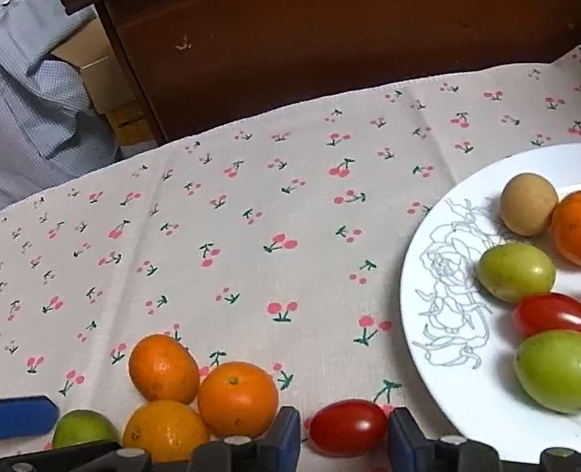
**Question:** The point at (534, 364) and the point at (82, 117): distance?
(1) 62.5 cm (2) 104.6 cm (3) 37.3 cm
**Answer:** 1

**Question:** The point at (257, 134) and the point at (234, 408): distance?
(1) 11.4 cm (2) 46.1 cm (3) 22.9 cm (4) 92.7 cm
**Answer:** 3

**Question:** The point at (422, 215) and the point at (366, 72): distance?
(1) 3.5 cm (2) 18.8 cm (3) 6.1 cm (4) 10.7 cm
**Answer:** 2

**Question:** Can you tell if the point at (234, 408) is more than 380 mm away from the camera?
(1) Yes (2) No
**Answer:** 2

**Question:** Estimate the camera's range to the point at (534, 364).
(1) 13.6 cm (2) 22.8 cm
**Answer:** 1

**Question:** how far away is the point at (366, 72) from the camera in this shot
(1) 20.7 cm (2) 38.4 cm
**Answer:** 2

